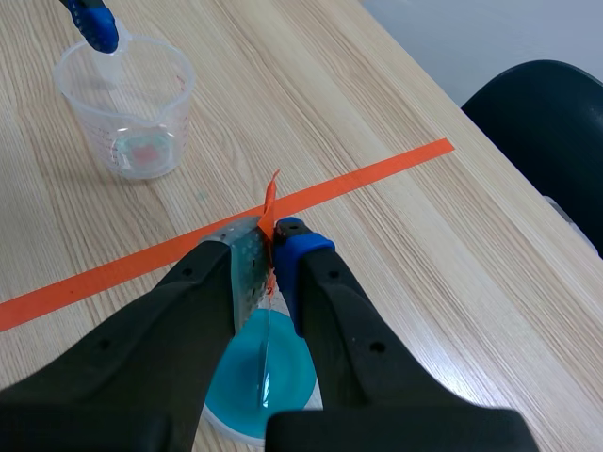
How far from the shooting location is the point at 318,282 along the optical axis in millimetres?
87

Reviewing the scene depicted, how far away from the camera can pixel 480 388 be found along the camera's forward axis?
307 millimetres

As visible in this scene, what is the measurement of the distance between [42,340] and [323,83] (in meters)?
0.38

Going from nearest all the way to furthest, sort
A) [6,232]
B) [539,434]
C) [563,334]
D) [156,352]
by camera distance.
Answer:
[156,352], [6,232], [539,434], [563,334]

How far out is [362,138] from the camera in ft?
1.37

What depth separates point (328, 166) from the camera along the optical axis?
38.6 cm

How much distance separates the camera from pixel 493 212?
1.353 ft

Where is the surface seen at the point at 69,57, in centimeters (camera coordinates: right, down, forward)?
(-17.1, -12.0, 26.2)

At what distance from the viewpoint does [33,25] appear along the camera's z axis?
15.12 inches

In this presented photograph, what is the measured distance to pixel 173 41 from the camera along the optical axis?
42.3 cm

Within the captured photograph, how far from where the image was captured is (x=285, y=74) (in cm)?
44.0

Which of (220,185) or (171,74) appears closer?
(171,74)

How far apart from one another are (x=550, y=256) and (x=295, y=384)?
1.054ft

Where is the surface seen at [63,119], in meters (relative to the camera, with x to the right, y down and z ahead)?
(-0.225, -0.097, 0.337)

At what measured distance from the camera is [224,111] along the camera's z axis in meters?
0.39

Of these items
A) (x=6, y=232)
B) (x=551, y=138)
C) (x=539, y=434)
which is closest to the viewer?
(x=6, y=232)

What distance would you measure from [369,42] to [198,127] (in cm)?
29.3

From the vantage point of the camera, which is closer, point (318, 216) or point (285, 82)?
point (318, 216)

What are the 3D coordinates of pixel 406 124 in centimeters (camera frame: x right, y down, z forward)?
(12.1, -12.1, 44.9)

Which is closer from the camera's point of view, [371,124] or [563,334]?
[563,334]

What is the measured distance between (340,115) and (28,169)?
310 millimetres

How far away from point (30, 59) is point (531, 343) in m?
0.56

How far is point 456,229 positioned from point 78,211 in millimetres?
355
